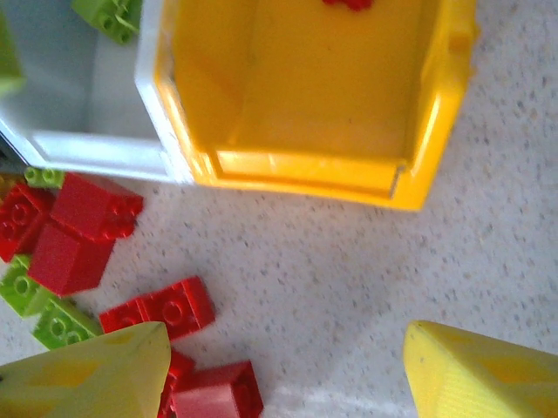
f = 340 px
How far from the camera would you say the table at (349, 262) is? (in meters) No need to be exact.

0.20

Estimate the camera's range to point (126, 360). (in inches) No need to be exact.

3

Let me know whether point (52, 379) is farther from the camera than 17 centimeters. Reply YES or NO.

NO

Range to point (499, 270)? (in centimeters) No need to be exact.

18

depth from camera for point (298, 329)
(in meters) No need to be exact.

0.20

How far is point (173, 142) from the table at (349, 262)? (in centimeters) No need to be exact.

12

